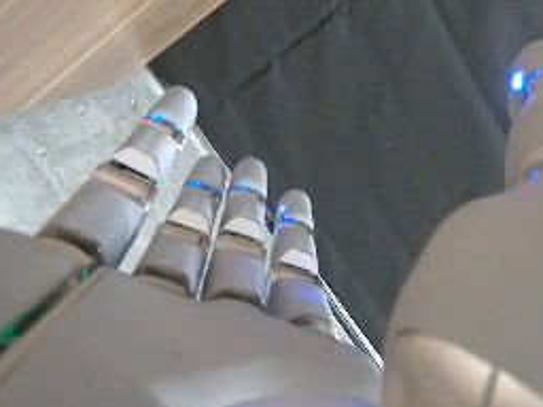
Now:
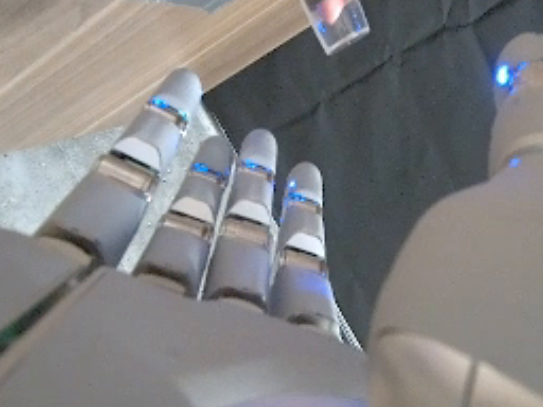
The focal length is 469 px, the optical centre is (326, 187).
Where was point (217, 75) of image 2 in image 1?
[164, 35]
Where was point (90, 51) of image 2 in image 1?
[19, 5]
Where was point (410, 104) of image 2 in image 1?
[362, 52]
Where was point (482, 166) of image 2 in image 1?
[437, 107]
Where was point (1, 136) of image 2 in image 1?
out of view
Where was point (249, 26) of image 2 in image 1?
out of view
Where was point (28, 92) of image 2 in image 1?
out of view
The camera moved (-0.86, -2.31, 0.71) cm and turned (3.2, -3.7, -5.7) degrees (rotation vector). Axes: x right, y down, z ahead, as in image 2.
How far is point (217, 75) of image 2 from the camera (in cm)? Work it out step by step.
In image 1: (164, 35)
Lens distortion: small, but non-square pixels can throw off triangulation
Estimated depth ≈ 53.4 cm
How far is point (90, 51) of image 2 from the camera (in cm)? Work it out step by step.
In image 1: (19, 5)
Lens distortion: small, but non-square pixels can throw off triangulation
Estimated depth ≈ 27.8 cm
